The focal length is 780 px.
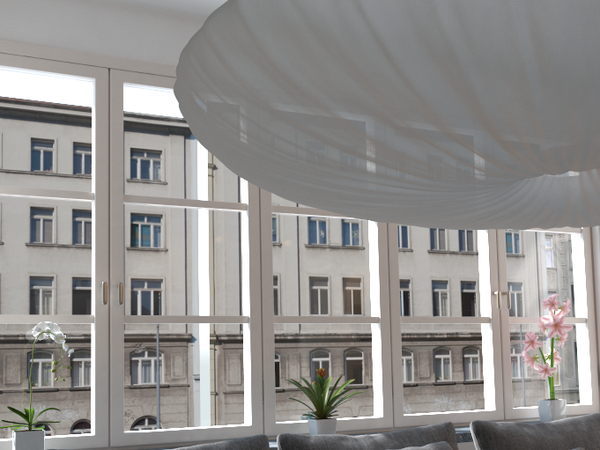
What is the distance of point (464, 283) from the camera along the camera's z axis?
52232 mm

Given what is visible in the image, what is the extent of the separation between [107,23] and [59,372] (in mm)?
55819

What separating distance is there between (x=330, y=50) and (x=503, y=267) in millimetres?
3415

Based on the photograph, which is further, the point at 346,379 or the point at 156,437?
the point at 346,379

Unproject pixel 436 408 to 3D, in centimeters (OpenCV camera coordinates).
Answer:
(908, 1218, 5061)

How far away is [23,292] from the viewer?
5680 cm

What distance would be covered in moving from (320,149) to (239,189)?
5478 cm

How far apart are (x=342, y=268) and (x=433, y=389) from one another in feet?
34.3

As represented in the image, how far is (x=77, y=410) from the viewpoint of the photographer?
55197 millimetres

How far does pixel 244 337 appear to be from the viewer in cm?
3665

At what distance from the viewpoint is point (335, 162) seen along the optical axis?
1290 mm

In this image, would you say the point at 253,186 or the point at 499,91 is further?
the point at 253,186

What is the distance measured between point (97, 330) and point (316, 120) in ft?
7.95

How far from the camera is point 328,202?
5.12 feet

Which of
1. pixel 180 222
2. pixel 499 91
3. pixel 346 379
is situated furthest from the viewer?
pixel 180 222

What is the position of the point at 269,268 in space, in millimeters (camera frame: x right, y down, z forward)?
(-144, 205, 3692)

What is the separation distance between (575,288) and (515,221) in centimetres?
3125

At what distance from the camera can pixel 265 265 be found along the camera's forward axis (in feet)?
12.1

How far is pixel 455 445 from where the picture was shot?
325 cm

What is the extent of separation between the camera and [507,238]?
52306mm

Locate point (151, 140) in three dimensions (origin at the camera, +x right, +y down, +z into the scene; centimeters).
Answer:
(-1082, -610, 5870)

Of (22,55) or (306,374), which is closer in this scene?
(22,55)

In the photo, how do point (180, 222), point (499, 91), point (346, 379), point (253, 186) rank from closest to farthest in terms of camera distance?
point (499, 91), point (253, 186), point (346, 379), point (180, 222)
